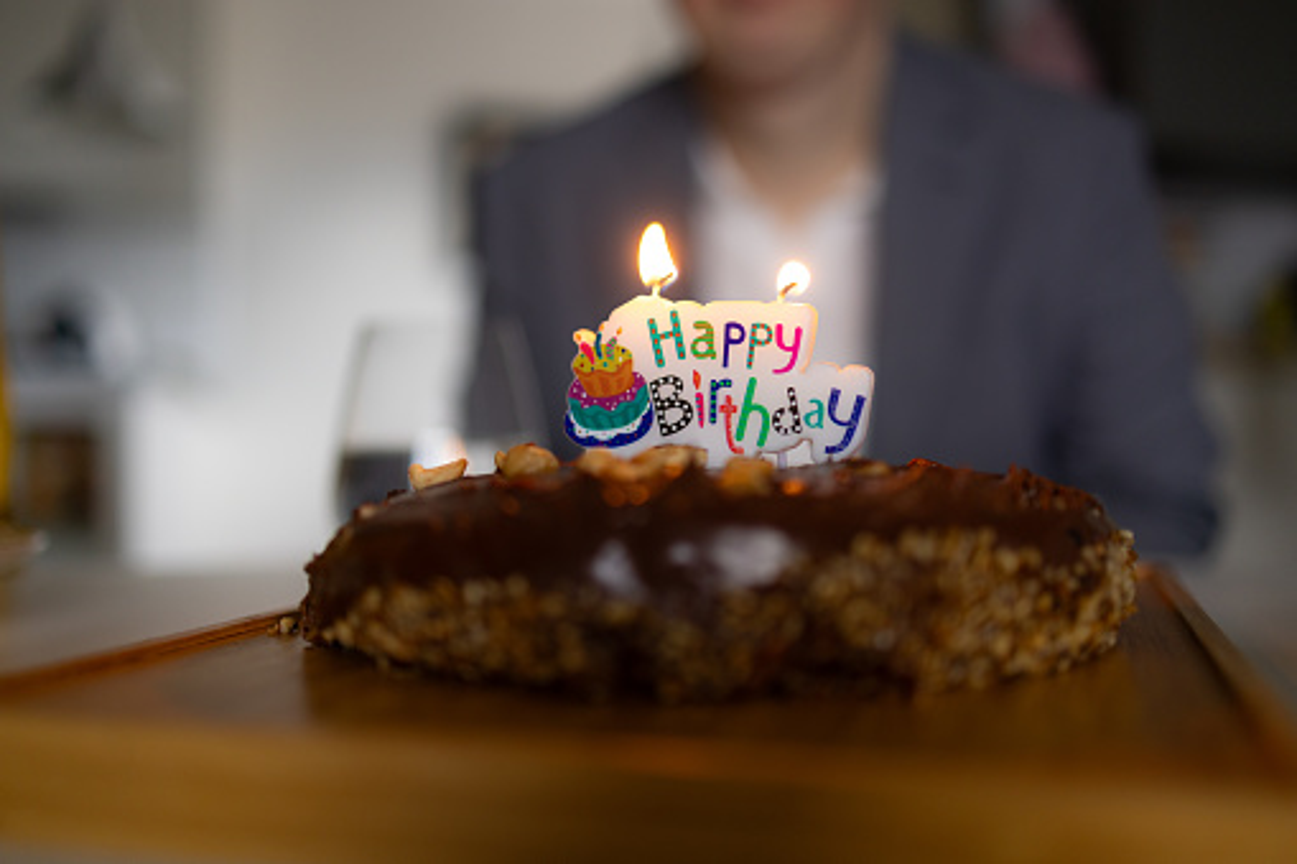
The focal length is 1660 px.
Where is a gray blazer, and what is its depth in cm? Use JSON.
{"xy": [954, 281], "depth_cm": 102.8}
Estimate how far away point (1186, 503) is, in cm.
99.2
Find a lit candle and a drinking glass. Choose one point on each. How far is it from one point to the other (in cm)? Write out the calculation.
Lit candle: at (714, 375), depth ≈ 47.2 cm
Drinking glass: at (396, 409), depth ≈ 62.9 cm
Offset across the image ≈ 11.4 cm
Depth offset = 62.9 - 47.2 = 15.7 cm
Total distance = sqrt(offset across the image^2 + depth offset^2) = sqrt(11.4^2 + 15.7^2) = 19.4 cm
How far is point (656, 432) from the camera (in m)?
0.478
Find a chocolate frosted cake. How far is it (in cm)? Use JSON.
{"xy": [722, 577], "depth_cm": 39.8}
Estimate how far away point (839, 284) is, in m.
1.074
